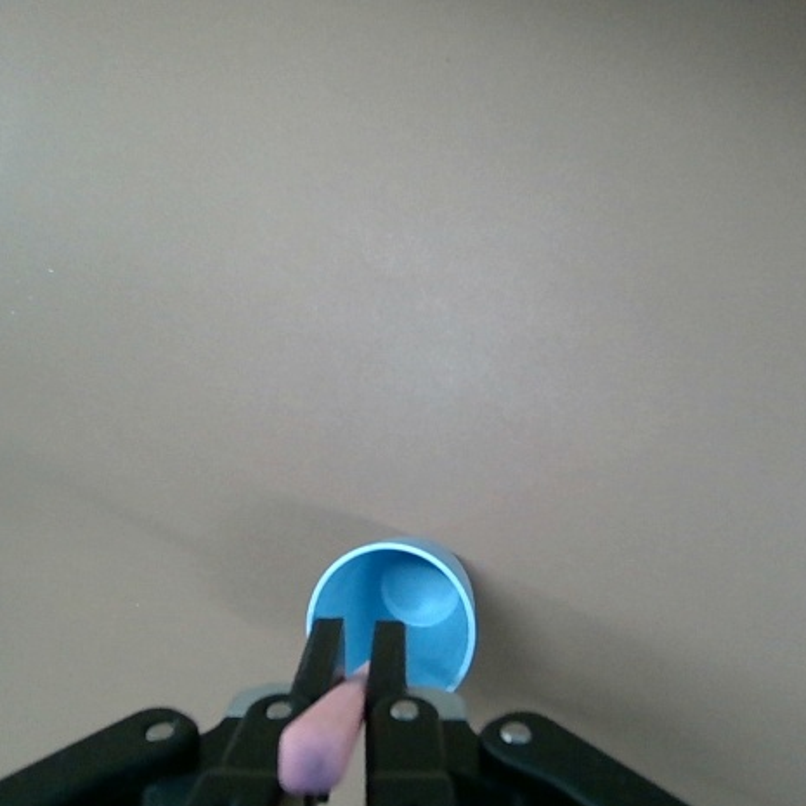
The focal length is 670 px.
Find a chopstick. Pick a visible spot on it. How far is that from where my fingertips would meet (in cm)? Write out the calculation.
Where the fingertips would meet: at (362, 662), depth ≈ 16.4 cm
Chopstick: at (321, 737), depth ≈ 10.9 cm
Forward = object depth − fingertip depth = 10.9 − 16.4 = -5.5 cm
Right of the fingertips ≈ -0.3 cm
Down from the fingertips ≈ -0.8 cm
Total distance = √(forward² + right² + down²) = √((-5.5)² + (-0.3)² + (-0.8)²) = 5.6 cm
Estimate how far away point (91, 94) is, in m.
0.47
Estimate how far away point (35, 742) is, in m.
0.45
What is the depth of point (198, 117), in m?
0.45
